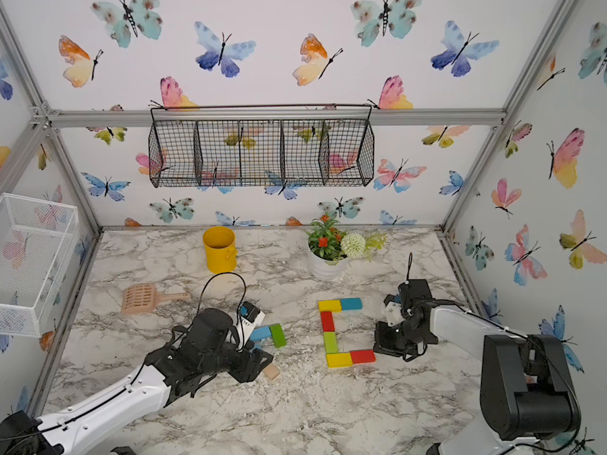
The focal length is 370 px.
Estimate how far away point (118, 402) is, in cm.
50.7
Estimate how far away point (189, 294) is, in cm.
106.4
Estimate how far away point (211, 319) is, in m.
0.637
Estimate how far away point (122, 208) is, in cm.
121.4
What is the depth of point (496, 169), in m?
1.054
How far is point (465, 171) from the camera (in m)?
1.101
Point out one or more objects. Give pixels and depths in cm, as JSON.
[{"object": "yellow block", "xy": [334, 361], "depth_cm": 93.1}, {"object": "pink plastic scoop", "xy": [138, 298], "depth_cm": 103.7}, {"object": "yellow cup", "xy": [220, 244], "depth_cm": 104.3}]
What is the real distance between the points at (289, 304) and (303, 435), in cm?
34.7
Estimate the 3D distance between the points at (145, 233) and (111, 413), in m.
0.807
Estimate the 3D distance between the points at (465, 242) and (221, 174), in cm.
80.4
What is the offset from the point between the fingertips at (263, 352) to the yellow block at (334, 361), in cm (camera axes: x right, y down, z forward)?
18.2, 5.0, 12.0
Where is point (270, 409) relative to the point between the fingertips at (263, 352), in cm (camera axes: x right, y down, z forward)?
1.7, 14.5, 5.5
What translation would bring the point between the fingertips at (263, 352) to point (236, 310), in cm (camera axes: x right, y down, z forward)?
-5.3, -10.6, -11.0
